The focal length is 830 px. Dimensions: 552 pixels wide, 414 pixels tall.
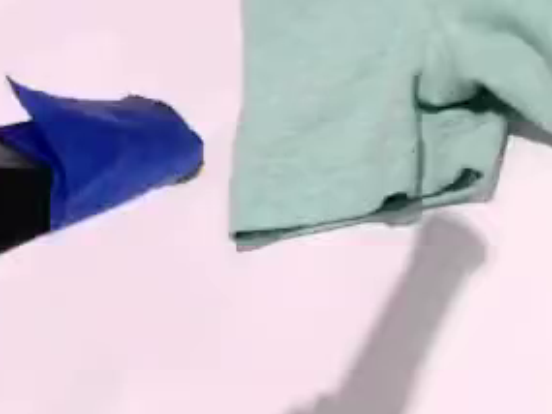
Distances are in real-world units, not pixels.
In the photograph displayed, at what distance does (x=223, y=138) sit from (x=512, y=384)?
96 mm

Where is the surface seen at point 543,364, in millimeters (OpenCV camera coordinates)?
(48, 31, 154)

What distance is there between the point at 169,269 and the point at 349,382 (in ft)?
0.193

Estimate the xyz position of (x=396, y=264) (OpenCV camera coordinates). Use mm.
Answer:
(25, 13, 175)

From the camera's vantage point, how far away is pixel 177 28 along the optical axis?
0.233 m

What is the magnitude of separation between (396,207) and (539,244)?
1.25 inches

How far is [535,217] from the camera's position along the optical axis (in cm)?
16.2

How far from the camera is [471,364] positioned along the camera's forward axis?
6.32 inches

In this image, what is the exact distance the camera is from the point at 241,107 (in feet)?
0.693

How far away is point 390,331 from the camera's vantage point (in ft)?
0.562

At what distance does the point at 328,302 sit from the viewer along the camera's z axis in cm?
18.1

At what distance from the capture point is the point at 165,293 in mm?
207

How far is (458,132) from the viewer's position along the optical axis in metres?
0.176

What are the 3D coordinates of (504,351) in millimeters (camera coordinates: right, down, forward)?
(42, 29, 158)

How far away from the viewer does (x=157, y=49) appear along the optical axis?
0.769 ft

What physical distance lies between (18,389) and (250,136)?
98mm

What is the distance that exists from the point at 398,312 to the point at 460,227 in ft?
0.075
